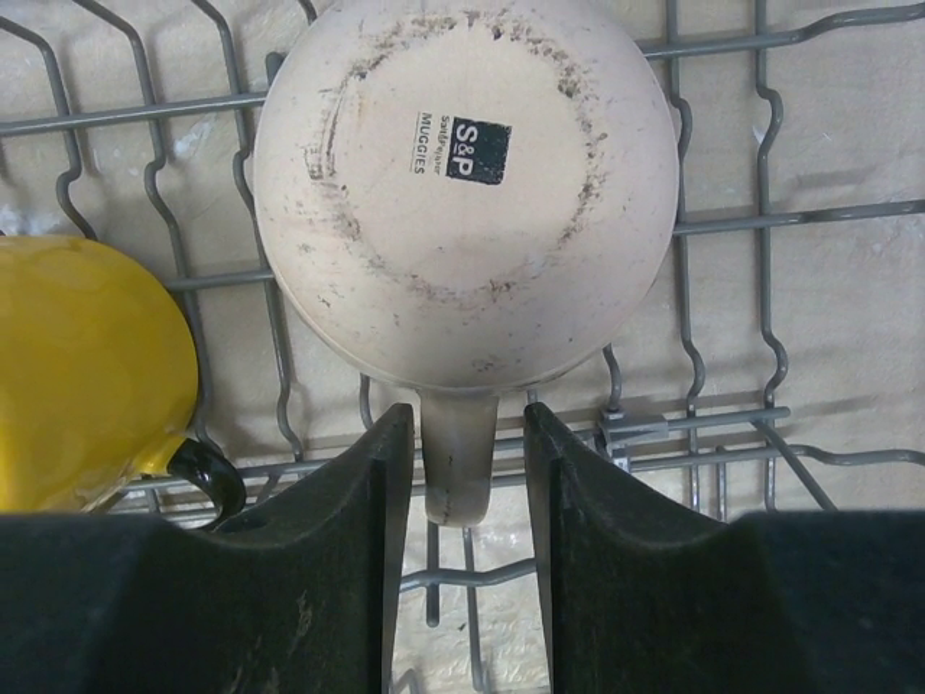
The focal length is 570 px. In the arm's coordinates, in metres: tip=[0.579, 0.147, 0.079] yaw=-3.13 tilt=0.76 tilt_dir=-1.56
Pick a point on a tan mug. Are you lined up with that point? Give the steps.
Tan mug: pixel (467, 165)
Spot straight below the gripper: (467, 415)
Offset right in the picture ≈ 0.001 m
Offset up in the picture ≈ 0.055 m
Picture right, in the arm's axes = (cos(yaw), sin(yaw)) = (cos(-3.13), sin(-3.13)) = (-1.000, -0.012)
Picture up, in the arm's axes = (-sin(yaw), cos(yaw)) = (0.012, -1.000)
Move = offset right · picture right + offset up · picture up = 0.001 · (-1.000, -0.012) + 0.055 · (0.012, -1.000) = (0.000, -0.055) m
Target = tip + move = (0.579, 0.147) + (0.000, -0.055) = (0.579, 0.092) m
Length of the move = √(0.000² + (-0.055)²) = 0.055 m
Lined up (within 0.02 m)? 0.055 ≥ 0.02, so no
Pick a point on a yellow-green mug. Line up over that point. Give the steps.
Yellow-green mug: pixel (97, 350)
Spot straight below the gripper: (467, 415)
Offset right in the picture ≈ -0.100 m
Offset up in the picture ≈ 0.017 m
Picture right, in the arm's axes = (cos(yaw), sin(yaw)) = (cos(-3.13), sin(-3.13)) = (-1.000, -0.012)
Picture up, in the arm's axes = (-sin(yaw), cos(yaw)) = (0.012, -1.000)
Move = offset right · picture right + offset up · picture up = -0.100 · (-1.000, -0.012) + 0.017 · (0.012, -1.000) = (0.100, -0.016) m
Target = tip + move = (0.579, 0.147) + (0.100, -0.016) = (0.679, 0.131) m
Length of the move = √(0.100² + (-0.016)²) = 0.101 m
Already lined up (within 0.02 m)? 0.101 ≥ 0.02, so no
